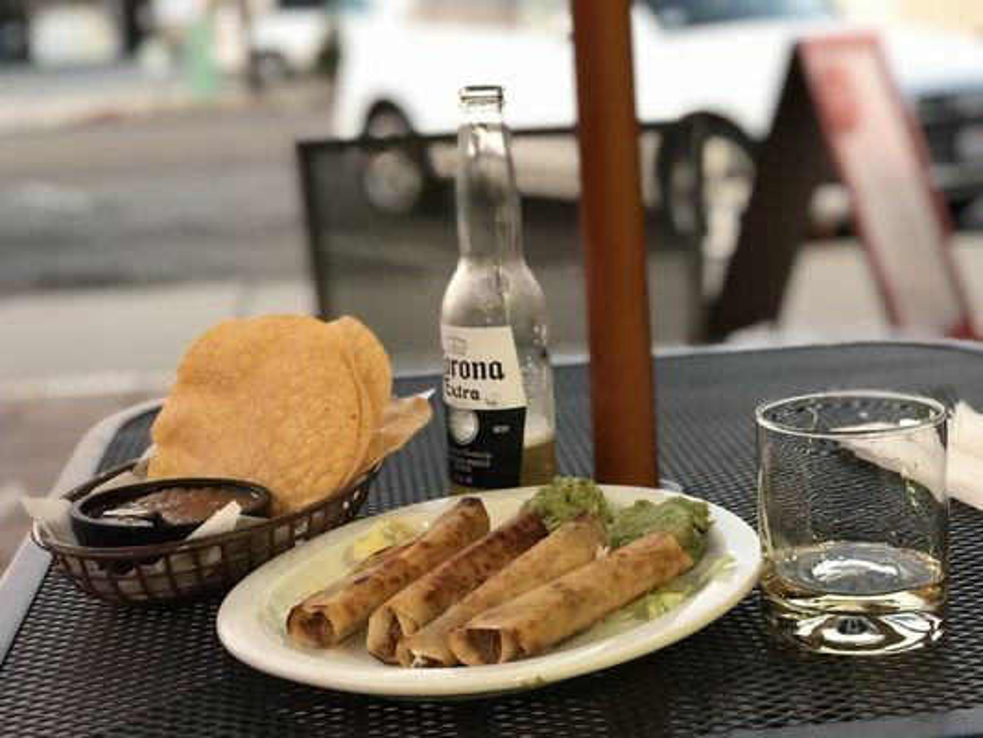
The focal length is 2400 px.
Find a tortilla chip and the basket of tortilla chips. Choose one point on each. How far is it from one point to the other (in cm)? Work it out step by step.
Tortilla chip: at (266, 410), depth ≈ 133.1 cm
Basket of tortilla chips: at (260, 438), depth ≈ 132.2 cm
Gap across the image ≈ 1.5 cm
Depth gap = 133.1 - 132.2 = 0.9 cm
Total distance = √(gap across the image² + depth gap²) = √(1.5² + 0.9²) = 1.7 cm
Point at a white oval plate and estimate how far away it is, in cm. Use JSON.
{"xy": [366, 674], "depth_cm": 111.9}
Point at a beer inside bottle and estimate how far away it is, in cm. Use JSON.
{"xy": [493, 320], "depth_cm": 135.3}
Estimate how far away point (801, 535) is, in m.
1.175
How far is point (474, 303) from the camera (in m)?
1.351
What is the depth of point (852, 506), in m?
1.170
